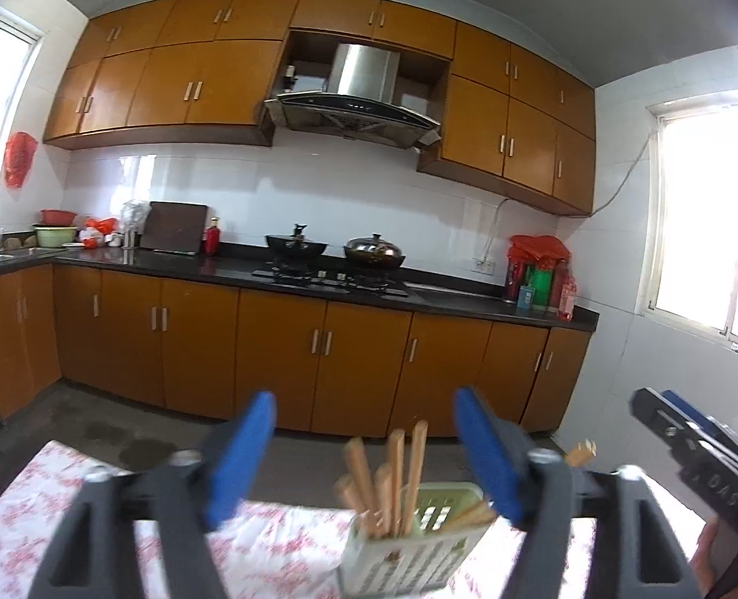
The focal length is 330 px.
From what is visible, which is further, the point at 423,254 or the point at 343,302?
the point at 423,254

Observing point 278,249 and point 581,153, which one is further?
point 581,153

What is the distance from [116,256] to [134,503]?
1.80 meters

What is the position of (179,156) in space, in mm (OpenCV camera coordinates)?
(-1166, -903, 1635)

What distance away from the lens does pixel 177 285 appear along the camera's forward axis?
1239mm

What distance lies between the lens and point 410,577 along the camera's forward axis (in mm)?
242

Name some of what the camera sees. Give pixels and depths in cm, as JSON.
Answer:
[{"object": "floral tablecloth", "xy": [272, 565], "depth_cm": 27.0}, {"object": "bare concrete floor", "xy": [118, 417], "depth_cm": 119.4}, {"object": "stove", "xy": [329, 281], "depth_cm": 148.8}, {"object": "pale green perforated utensil holder", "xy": [410, 549], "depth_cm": 22.1}]

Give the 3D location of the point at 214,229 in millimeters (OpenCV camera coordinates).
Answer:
(-875, -406, 1680)

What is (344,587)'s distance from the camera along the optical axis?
0.24 metres

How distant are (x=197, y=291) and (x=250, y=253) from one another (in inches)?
22.70

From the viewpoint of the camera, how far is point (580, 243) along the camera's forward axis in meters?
1.82

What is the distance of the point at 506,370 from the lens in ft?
5.12

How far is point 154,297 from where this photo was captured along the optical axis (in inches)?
48.35

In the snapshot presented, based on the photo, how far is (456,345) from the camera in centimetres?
149.0

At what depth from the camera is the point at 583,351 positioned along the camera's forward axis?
5.373ft

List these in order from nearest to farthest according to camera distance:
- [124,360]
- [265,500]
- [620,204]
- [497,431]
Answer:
[497,431] → [265,500] → [124,360] → [620,204]

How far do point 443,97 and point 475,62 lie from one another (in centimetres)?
33.3

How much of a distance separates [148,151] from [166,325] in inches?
48.79
